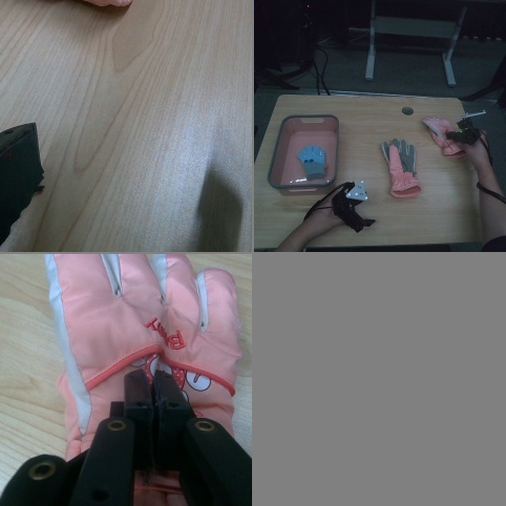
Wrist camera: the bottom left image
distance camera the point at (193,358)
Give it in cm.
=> 10.5 centimeters.
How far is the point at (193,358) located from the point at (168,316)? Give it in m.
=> 0.027 meters.
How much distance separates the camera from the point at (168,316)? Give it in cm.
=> 11.7 centimeters.
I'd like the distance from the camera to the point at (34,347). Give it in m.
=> 0.154 meters.
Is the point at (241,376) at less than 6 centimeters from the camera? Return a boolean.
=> False
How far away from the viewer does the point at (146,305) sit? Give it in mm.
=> 112 millimeters.
